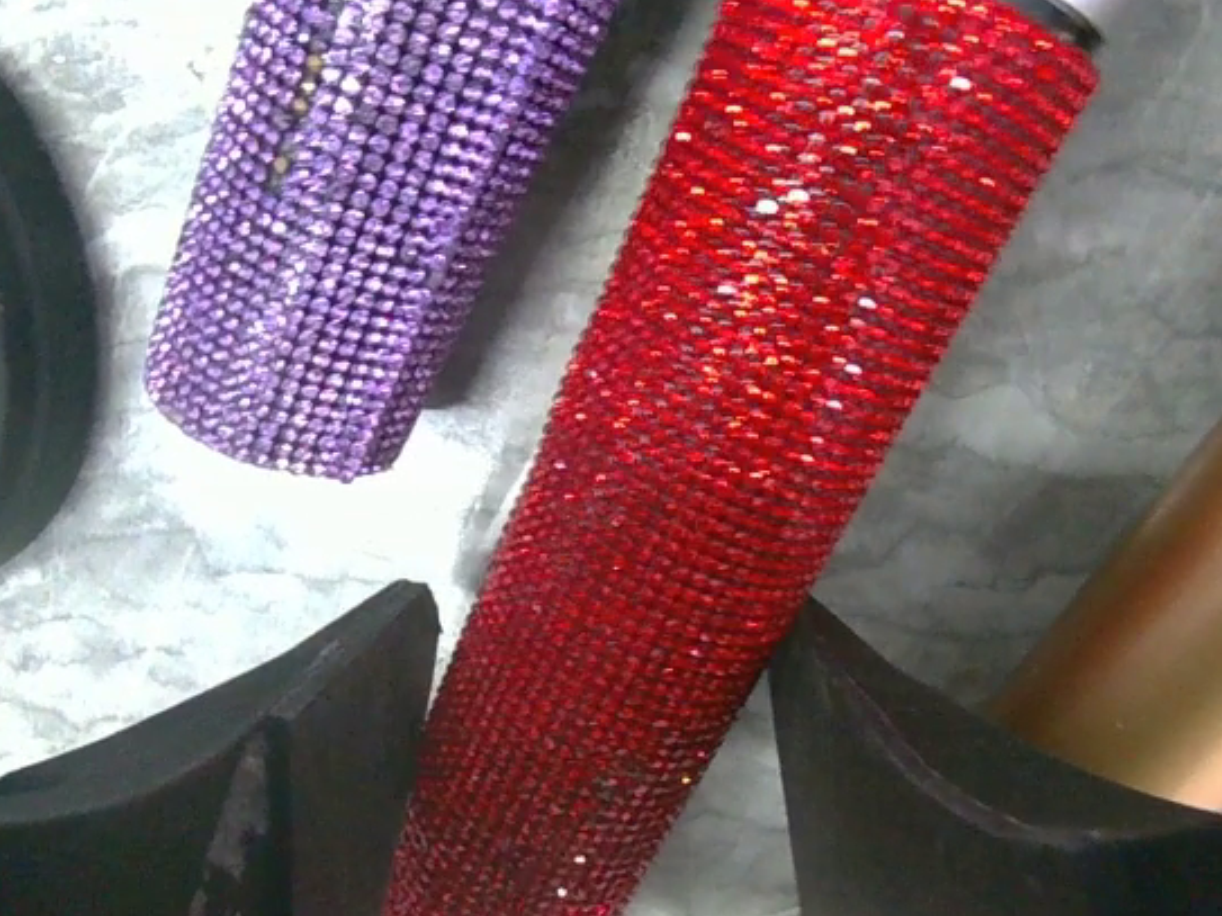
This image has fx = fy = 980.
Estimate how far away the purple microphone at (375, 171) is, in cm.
11.1
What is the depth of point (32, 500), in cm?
16.2
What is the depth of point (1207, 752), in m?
0.11
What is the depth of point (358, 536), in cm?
16.2
